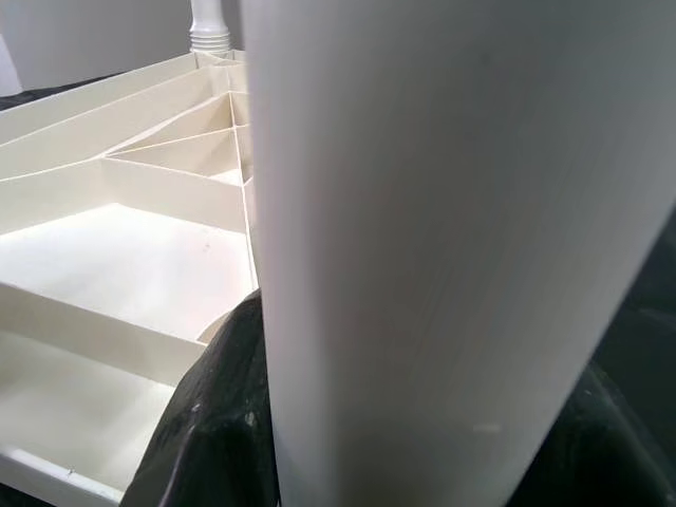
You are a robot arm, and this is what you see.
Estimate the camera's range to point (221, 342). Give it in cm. 6.7 cm
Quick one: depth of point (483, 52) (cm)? 4.0 cm
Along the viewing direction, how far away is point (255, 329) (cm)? 6.9 cm
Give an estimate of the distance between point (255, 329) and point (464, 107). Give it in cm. 4.6 cm
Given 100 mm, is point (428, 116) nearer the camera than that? yep
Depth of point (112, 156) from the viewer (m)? 0.252 m
